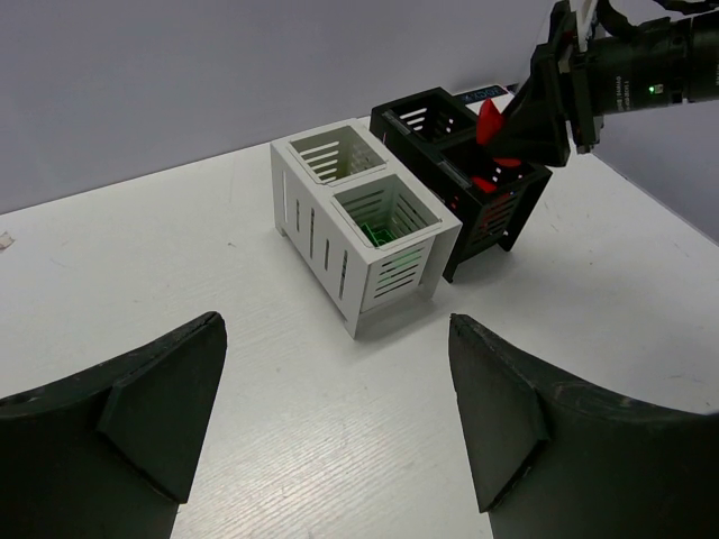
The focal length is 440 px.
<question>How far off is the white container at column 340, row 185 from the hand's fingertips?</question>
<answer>Estimated at 0.297 m.</answer>
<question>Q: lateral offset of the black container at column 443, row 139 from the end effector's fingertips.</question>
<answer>Should be 0.105 m to the right.</answer>
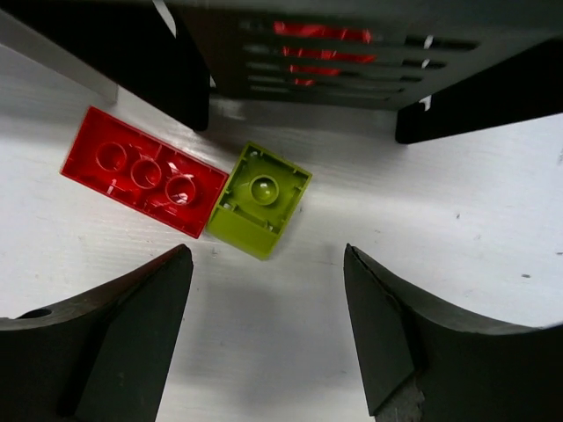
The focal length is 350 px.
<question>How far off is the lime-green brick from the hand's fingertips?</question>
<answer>Estimated at 0.029 m.</answer>
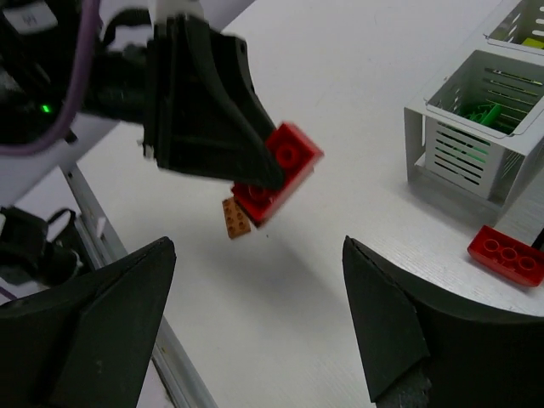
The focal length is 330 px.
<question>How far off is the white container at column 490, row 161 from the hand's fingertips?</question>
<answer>Estimated at 0.256 m.</answer>
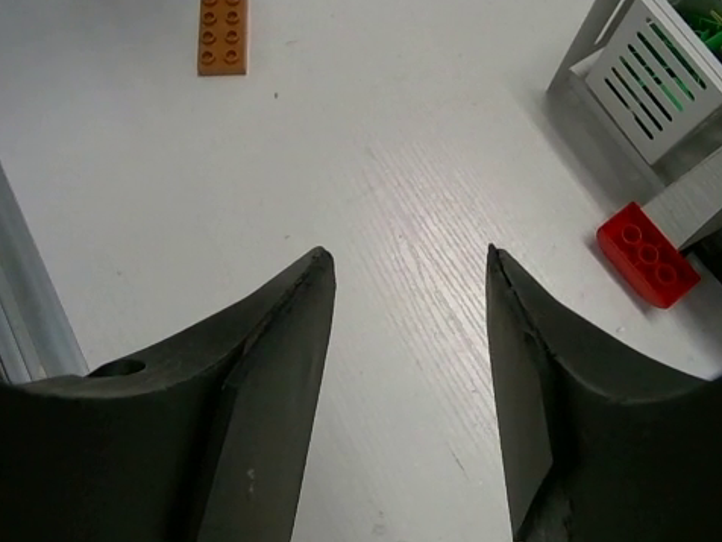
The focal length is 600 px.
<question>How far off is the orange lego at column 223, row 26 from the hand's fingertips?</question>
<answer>Estimated at 0.331 m.</answer>
